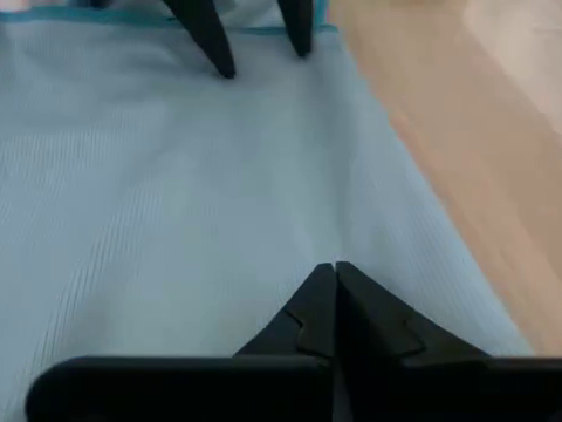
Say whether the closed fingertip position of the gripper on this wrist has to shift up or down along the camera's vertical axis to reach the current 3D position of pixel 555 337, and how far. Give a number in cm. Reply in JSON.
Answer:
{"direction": "down", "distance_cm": 1.8}

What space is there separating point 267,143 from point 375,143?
46mm

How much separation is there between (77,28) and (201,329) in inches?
7.36

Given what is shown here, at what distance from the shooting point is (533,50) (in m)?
0.230

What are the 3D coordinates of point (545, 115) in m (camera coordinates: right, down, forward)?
(0.133, -0.048, 0.184)

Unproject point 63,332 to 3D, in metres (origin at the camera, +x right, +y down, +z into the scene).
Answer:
(-0.061, 0.034, 0.107)

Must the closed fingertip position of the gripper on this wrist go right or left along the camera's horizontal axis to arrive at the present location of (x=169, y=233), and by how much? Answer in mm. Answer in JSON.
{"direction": "left", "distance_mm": 52}

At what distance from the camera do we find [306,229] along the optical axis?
132 millimetres

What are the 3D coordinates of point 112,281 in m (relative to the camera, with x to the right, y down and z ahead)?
(-0.051, 0.022, 0.117)

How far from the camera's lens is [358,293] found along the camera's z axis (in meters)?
0.082

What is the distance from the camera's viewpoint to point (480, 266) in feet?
0.402

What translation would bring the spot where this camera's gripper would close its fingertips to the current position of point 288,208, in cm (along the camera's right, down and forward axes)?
(-1.2, -2.0, 2.9)

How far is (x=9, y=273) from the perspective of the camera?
0.392ft

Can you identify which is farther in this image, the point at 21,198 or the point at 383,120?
the point at 383,120

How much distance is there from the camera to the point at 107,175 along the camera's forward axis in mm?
145

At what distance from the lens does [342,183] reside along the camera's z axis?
14.4 cm

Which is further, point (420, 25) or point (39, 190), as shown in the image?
point (420, 25)

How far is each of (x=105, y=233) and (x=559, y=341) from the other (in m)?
0.145

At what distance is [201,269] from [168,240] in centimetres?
1.7

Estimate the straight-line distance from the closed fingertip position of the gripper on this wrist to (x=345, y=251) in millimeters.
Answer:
19

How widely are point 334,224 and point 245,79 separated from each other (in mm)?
97

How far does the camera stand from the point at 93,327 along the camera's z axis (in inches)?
4.25

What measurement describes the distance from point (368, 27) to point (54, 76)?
0.179 metres

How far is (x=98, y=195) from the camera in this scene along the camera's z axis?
0.456 ft

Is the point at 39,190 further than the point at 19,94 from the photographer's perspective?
No

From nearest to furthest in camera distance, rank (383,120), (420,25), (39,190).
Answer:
(39,190), (383,120), (420,25)

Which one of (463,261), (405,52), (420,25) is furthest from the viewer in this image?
(420,25)
